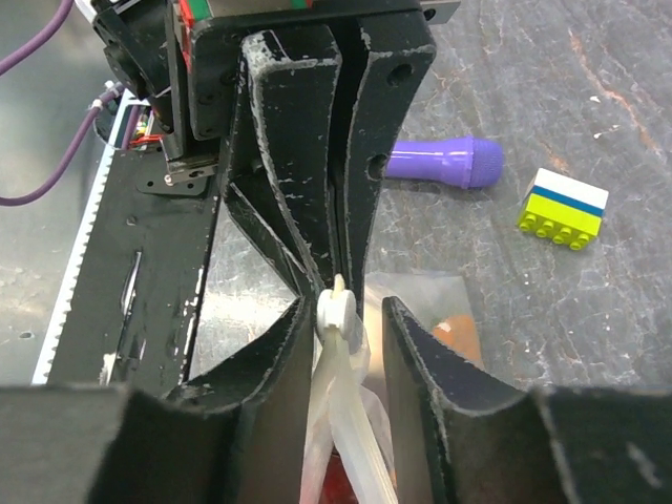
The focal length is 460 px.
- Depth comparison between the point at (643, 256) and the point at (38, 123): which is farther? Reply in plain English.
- Of the two, the point at (643, 256) and the point at (38, 123), the farther is the point at (38, 123).
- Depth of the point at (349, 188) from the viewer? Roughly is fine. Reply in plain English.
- The depth of the point at (349, 188) is 144 mm.
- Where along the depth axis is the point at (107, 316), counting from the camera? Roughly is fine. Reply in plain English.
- Measured from the camera, the point at (107, 316) is 406 mm away.
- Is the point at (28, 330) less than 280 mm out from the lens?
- No
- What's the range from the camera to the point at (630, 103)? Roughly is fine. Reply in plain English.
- The range from the camera to the point at (630, 103) is 468 mm.
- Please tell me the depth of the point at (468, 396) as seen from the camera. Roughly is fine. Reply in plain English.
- Relative to the camera, the point at (468, 396) sits at a depth of 71 mm.
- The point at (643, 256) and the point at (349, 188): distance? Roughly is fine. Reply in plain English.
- Between the point at (643, 256) and the point at (349, 188), the distance is 383 mm.
